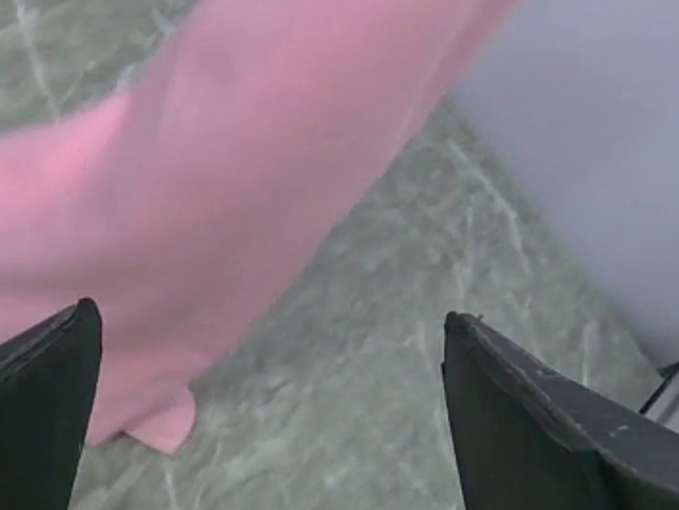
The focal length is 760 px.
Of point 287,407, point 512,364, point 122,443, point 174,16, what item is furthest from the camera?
point 174,16

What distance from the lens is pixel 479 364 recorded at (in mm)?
122

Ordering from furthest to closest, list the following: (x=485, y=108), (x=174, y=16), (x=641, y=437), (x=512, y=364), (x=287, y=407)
(x=485, y=108) > (x=174, y=16) > (x=287, y=407) > (x=512, y=364) > (x=641, y=437)

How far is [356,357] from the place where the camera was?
1.892ft

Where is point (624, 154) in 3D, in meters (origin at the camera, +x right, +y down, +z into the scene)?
(0.265, -0.094, 0.713)

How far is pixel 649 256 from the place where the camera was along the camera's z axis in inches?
29.02

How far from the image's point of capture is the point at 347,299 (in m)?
0.598

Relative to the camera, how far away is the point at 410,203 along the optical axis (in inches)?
26.92

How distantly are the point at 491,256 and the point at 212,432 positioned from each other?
0.328 metres

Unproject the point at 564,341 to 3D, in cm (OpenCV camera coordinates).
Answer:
(20.5, 7.9, 70.0)

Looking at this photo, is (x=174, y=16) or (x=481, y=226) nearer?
(x=174, y=16)

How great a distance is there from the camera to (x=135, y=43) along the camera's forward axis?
0.613 m

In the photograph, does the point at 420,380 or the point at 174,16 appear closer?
the point at 420,380

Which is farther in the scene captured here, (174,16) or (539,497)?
(174,16)

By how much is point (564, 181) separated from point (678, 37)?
175 mm

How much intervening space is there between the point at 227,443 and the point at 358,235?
0.714 ft

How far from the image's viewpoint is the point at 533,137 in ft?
2.516

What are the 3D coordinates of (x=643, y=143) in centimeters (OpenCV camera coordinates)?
(27.7, -10.2, 69.8)

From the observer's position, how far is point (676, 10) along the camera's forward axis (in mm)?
634

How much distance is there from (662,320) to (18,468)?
744 mm

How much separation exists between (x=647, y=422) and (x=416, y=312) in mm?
535

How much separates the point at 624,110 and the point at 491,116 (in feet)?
0.456

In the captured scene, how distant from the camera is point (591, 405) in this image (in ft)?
0.321
